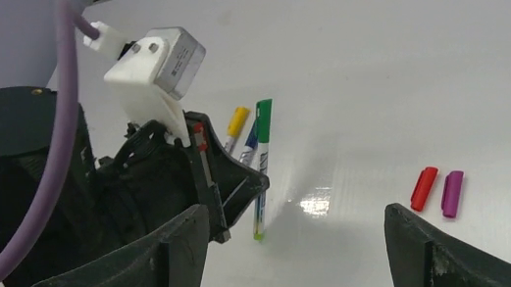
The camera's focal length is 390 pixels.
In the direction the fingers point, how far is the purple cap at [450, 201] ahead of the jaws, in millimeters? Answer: About 105 millimeters along the axis.
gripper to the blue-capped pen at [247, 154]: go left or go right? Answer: Should be left.
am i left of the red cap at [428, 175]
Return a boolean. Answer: True
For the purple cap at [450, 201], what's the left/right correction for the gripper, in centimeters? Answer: 13.2 centimeters to the right, approximately.
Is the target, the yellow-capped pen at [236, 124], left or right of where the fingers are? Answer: I'd say left.
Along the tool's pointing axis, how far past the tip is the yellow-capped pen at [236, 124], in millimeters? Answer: I'd say 254 millimeters.
